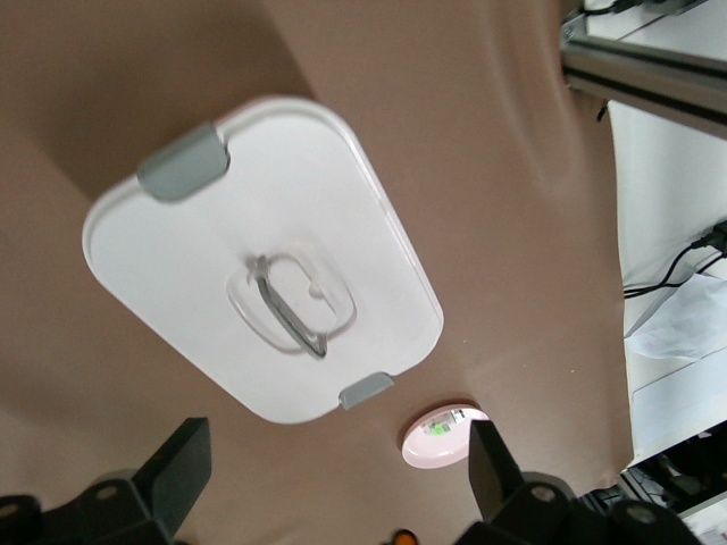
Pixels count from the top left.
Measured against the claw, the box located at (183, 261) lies left.
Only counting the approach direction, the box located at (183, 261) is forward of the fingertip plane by 20 cm.
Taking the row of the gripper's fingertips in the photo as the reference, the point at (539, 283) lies above it.
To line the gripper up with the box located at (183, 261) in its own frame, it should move 14 cm left and 6 cm up.
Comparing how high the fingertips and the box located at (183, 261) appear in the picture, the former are lower.
